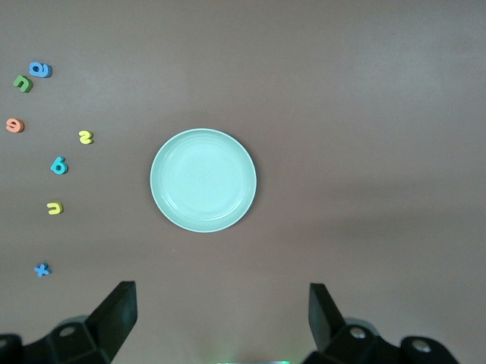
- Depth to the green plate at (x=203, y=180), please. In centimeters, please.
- From the lens, the green plate at (x=203, y=180) is about 56.7 centimeters away.
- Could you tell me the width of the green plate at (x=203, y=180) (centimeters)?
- The physical width of the green plate at (x=203, y=180) comes out to 20.0 centimeters.
